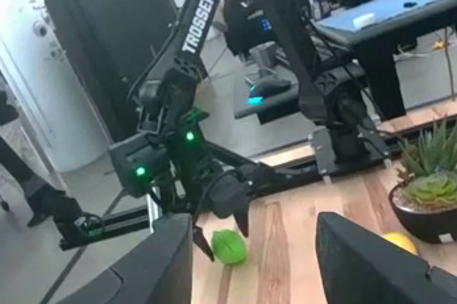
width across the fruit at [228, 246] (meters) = 0.054
